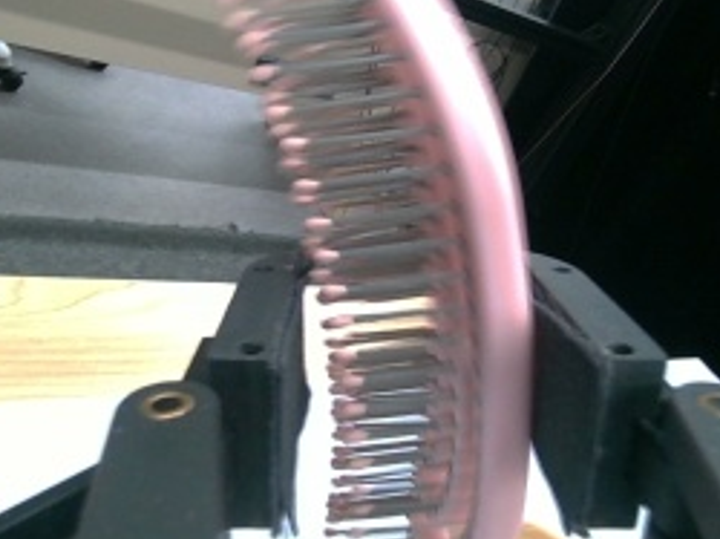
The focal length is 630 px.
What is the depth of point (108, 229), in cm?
134.6
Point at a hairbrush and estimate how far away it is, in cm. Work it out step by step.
Pixel: (384, 113)
Opposite edges: (312, 277), (521, 238)
Size in pixels = √((521 - 312)² + (277 - 238)²) = 213 px
Physical size ≈ 3.1 cm
Distance from the camera = focal length × physical size / size in pixels = 630 × 3.1 / 213 = 9.2 cm
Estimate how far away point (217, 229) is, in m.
1.502
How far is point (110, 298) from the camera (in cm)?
33.0
